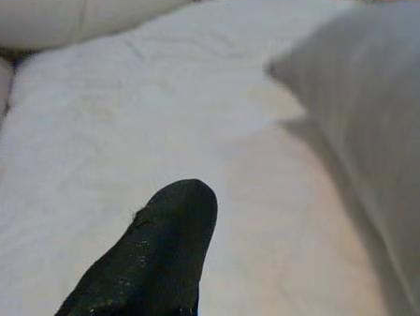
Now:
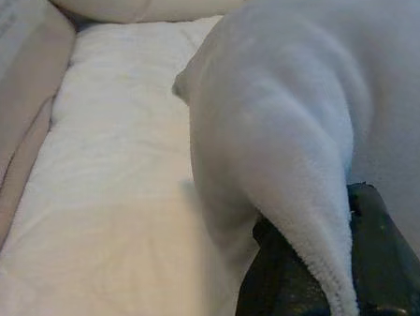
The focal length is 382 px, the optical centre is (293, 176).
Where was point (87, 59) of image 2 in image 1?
[26, 97]
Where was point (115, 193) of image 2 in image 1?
[70, 255]
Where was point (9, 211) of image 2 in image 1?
out of view
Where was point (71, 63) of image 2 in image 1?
[9, 105]
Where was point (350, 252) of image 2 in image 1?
moved
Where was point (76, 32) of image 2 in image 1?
[13, 69]
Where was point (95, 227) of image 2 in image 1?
[49, 306]
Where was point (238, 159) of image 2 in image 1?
moved
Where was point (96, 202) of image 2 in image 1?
[48, 272]
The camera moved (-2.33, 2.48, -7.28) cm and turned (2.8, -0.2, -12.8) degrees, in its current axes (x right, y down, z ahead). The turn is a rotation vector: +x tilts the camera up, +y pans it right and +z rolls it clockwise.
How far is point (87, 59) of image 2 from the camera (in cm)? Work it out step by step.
Match in image 1: (26, 97)
Lens distortion: small
Without the rotation = (26, 97) rotated by (-2.8, 0.2, 12.8) degrees = (53, 60)
Disparity in x = 53 − 87 = -34 px
Pixels from centre = 53 − 293 = -240 px
Depth = (focal length × move right − pixels from centre × move ahead) ÷ disparity = (382 × (-2.33) − (-240) × (-7.28)) ÷ (-34) = (-890.06 − 1747.2) ÷ (-34) = -2637.26 ÷ (-34) = 77.6 cm
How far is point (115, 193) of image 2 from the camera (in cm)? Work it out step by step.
Match in image 1: (70, 255)
Lens distortion: small
Without the rotation = (70, 255) rotated by (-2.8, 0.2, 12.8) degrees = (56, 223)
Disparity in x = 56 − 115 = -59 px
Pixels from centre = 56 − 293 = -237 px
Depth = (focal length × move right − pixels from centre × move ahead) ÷ disparity = (382 × (-2.33) − (-237) × (-7.28)) ÷ (-59) = (-890.06 − 1725.36) ÷ (-59) = -2615.42 ÷ (-59) = 44.3 cm
